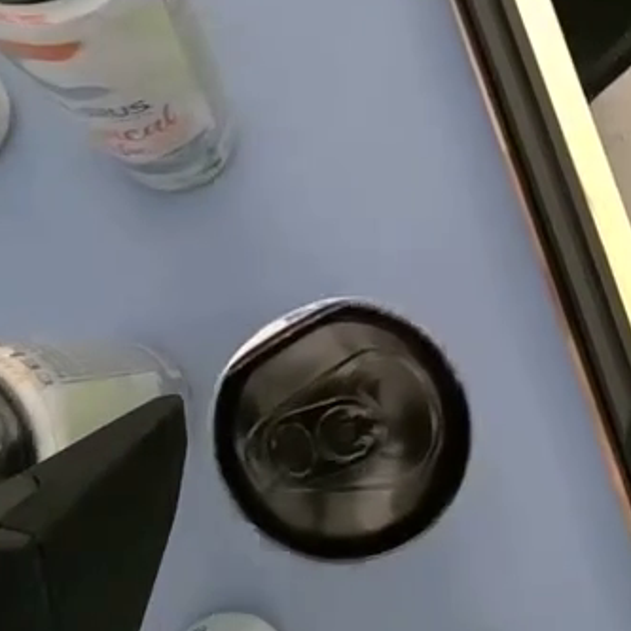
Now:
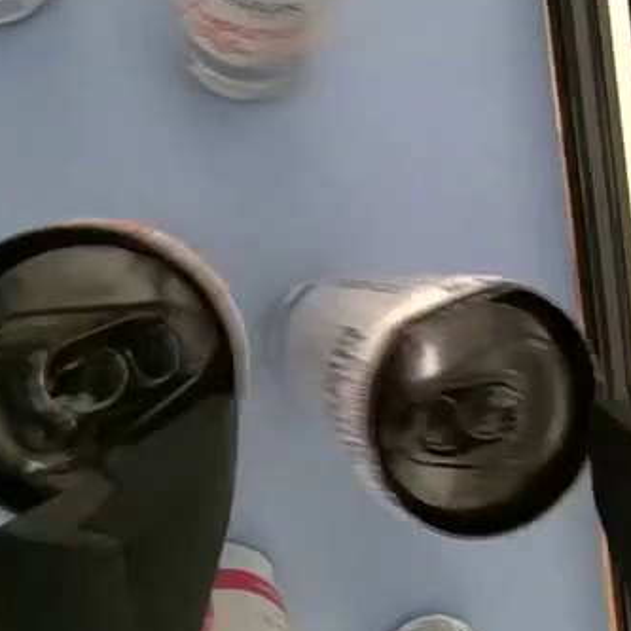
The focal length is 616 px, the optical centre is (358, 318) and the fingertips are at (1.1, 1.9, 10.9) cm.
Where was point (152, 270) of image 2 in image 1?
out of view
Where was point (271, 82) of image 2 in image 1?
[193, 169]
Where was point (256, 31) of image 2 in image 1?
[130, 132]
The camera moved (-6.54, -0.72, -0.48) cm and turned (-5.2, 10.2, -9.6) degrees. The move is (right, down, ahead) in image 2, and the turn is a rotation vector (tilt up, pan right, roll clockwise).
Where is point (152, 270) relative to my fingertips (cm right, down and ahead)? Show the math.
Match in image 1: out of view, so can't triangulate
Depth ≈ 11.1 cm
Right of the camera = (x - centre x) * depth / focal length = (152 - 358) * 11.1 / 616 = -3.7 cm
Down from the camera = (y - centre y) * depth / focal length = (270 - 318) * 11.1 / 616 = -0.9 cm
From the fingertips = (right, down, depth) - fingertips = (-3.7, -0.9, 11.1) - (1.1, 1.9, 10.9) = (-4.8, -2.8, 0.2) cm
Would closing now pinch that exact spot? no
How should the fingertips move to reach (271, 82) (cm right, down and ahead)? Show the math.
Match in image 1: (193, 169)
Lens distortion: small
Corrected for the turn = (193, 169) rotated by (5.2, -10.2, 9.6) degrees = (97, 59)
Parallax in x = 97 - 271 = -174 px
Pixels from centre = 97 - 358 = -261 px
Depth = (focal length * move right - pixels from centre * move ahead) / parallax = (616 * (-6.54) - (-261) * (-0.48)) / (-174) = (-4028.64 - 125.28) / (-174) = -4153.92 / (-174) = 23.9 cm
Right of the camera = (x - centre x) * depth / focal length = (271 - 358) * 23.9 / 616 = -3.4 cm
Down from the camera = (y - centre y) * depth / focal length = (82 - 318) * 23.9 / 616 = -9.2 cm
From the fingertips = (right, down, depth) - fingertips = (-3.4, -9.2, 23.9) - (1.1, 1.9, 10.9) = (-4.5, -11.1, 13.0) cm
Would closing now pinch that exact spot? no
